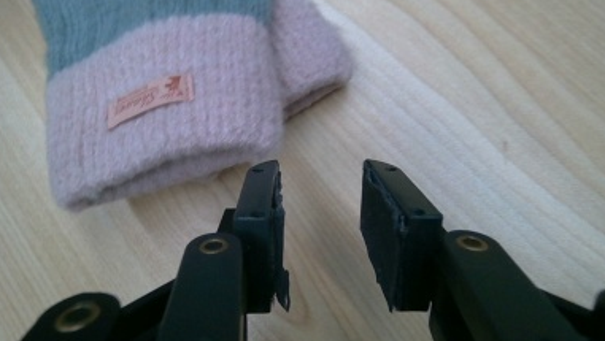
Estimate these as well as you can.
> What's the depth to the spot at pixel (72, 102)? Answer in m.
About 0.112 meters.
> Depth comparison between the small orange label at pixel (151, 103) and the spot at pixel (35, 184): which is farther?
The spot at pixel (35, 184).
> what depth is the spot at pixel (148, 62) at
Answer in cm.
About 11.1 centimeters.
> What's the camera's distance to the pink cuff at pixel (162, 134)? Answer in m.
About 0.103 meters.
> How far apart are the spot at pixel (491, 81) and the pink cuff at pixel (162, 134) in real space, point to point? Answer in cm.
About 12.9 centimeters.
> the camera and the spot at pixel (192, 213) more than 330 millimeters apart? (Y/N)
N.
